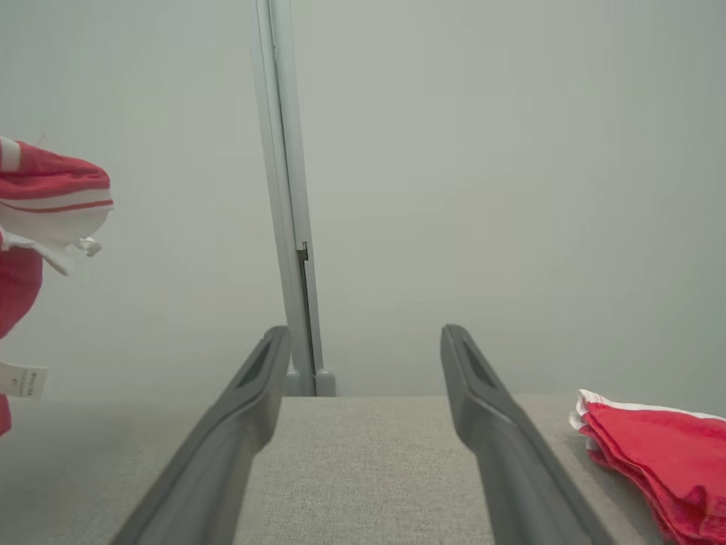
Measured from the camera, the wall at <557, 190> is 62.8 centimetres away.
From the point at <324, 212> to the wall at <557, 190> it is 39.7 centimetres.
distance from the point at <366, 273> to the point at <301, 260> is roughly 12.8 centimetres
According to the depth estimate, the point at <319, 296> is 71.8 centimetres from the camera.
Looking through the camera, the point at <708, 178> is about 58.9 centimetres away.
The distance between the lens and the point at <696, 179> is 59.2 centimetres.
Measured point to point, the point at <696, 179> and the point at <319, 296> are 65.8 centimetres apart.
